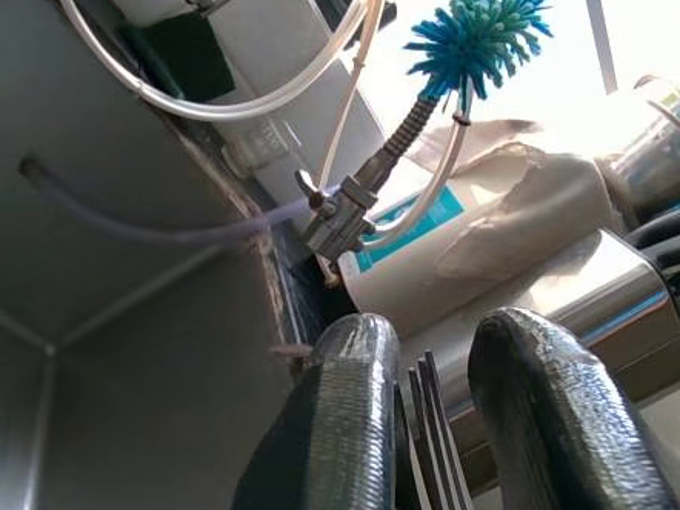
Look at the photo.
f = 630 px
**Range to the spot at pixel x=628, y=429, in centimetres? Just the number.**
6.1

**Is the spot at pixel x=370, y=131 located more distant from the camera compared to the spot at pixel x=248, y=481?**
yes

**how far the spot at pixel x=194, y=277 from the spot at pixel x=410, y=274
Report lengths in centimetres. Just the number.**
18.2

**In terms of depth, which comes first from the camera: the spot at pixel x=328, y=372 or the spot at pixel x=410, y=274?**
spot at pixel x=328, y=372

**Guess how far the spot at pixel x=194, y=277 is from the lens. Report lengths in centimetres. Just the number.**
52.6

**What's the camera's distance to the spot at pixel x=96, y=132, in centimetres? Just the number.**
46.4

